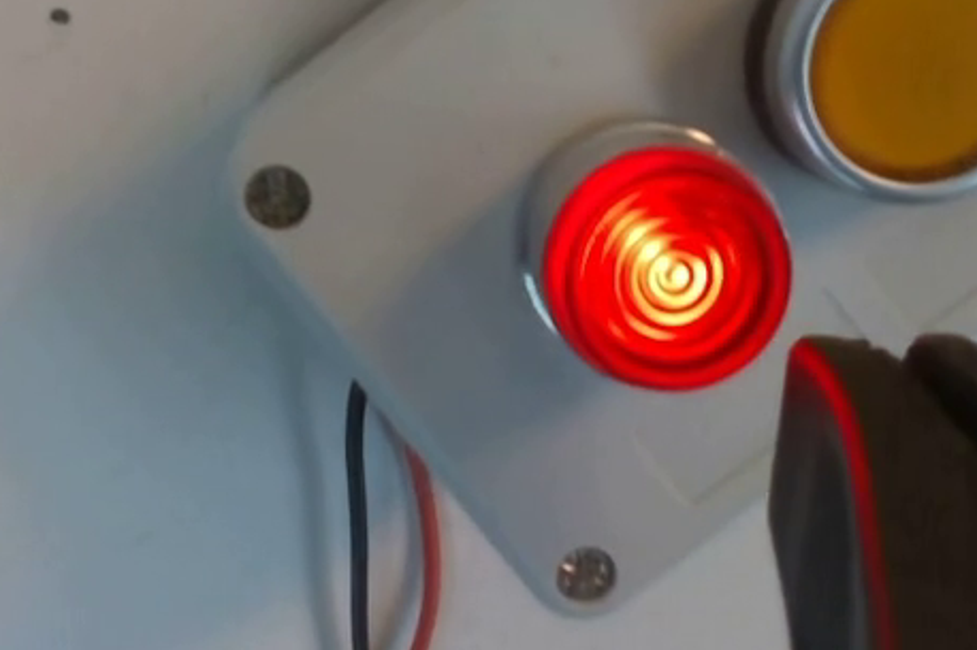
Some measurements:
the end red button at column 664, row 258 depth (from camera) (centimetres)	12.9
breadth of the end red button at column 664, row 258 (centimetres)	2.5
